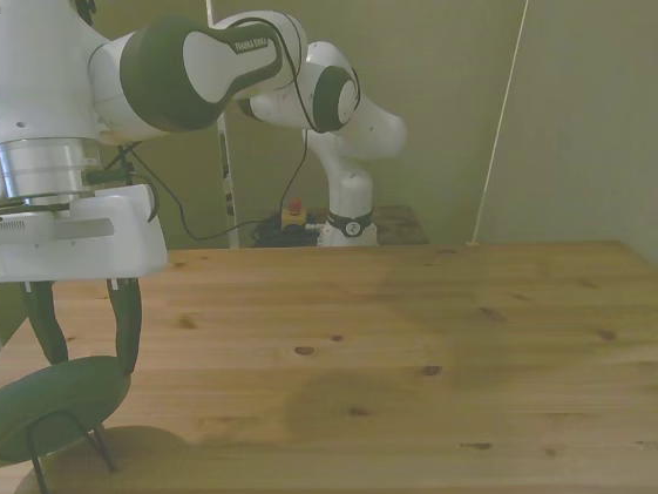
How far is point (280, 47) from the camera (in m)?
0.636
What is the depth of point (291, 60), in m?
0.661
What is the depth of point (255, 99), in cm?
77.9
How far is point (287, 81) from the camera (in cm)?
73.3
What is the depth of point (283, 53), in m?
0.638
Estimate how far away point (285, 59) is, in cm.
64.4
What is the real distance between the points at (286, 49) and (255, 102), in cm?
15.3
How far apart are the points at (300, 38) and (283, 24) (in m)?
0.046
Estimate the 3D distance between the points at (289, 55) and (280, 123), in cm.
15.7
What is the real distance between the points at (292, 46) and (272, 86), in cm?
6.0
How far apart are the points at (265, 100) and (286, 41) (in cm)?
13.7
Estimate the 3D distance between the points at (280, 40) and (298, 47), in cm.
5.1
